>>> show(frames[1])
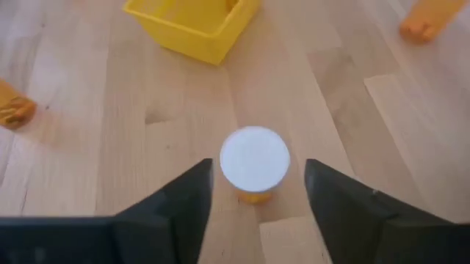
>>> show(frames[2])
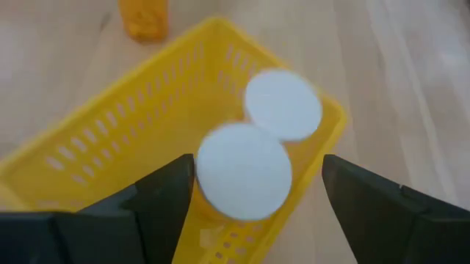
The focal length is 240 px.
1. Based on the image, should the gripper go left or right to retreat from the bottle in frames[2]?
right
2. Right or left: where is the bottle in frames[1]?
right
